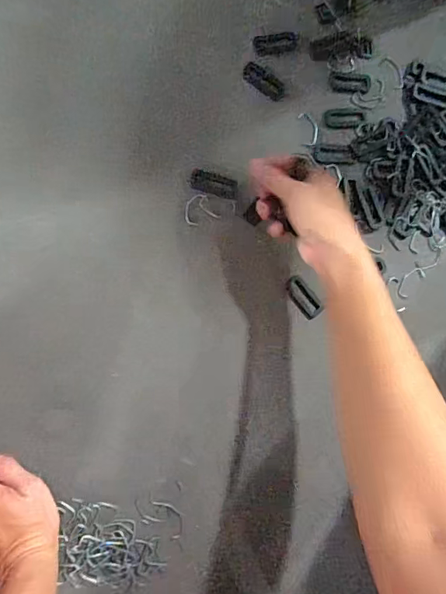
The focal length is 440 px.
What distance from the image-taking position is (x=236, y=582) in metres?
0.43

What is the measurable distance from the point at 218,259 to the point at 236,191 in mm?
75

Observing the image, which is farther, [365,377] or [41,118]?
[41,118]

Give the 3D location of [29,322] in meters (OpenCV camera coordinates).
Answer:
(-0.193, 0.025, 0.441)

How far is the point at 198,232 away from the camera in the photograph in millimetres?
465

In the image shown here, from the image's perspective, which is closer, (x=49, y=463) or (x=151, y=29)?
(x=49, y=463)

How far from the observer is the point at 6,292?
43.9 cm

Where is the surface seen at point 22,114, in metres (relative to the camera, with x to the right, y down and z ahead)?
(-0.208, -0.189, 0.459)

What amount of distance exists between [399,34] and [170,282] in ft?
1.28

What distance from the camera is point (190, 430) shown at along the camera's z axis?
0.45 m

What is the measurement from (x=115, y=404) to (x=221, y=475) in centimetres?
12.7

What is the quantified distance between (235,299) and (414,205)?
22.8cm

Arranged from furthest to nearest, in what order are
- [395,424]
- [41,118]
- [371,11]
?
1. [371,11]
2. [41,118]
3. [395,424]

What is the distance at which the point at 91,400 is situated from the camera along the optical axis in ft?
1.46

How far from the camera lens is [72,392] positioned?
0.44 meters

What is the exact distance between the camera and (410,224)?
1.623 ft

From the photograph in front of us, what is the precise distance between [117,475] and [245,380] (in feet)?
0.52

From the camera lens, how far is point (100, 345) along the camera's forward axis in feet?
1.48

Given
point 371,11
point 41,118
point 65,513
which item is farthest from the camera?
point 371,11

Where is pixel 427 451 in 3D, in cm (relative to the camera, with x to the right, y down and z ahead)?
(12.9, 9.8, 28.0)

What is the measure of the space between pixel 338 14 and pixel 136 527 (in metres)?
0.59

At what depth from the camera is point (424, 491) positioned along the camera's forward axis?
26.9 centimetres

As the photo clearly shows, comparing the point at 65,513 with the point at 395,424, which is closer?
the point at 395,424
